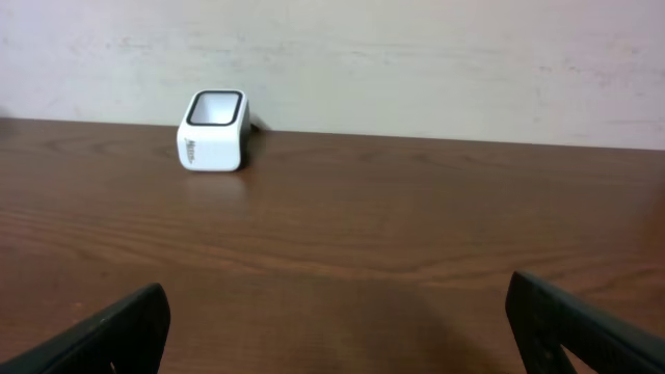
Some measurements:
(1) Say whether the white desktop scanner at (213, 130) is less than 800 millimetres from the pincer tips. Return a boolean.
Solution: True
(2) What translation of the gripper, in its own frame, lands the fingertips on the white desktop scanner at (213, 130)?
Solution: 162 millimetres left / 52 millimetres down / 380 millimetres forward
